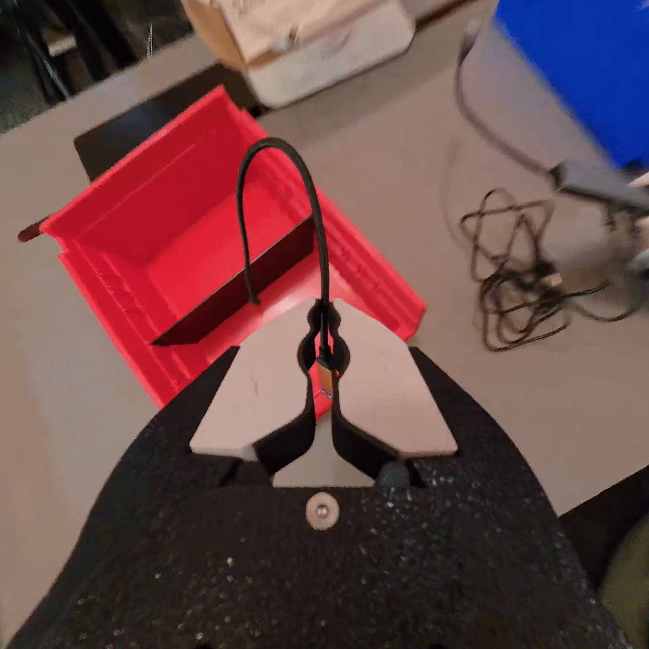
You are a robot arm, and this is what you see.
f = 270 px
I need the actual distance from the grey table located at <386, 168> to the black divider located at <241, 288>, not the on-screen one. Give it in millimeters. approx 239 mm
In terms of distance from the camera, by what margin does the grey table located at <386, 168> exceed the red bin located at <116, 281>, in millimeters? by 66 mm
How far does the camera sit from the blue bin located at <579, 70>, in millimeters? Somewhere near 306 mm.
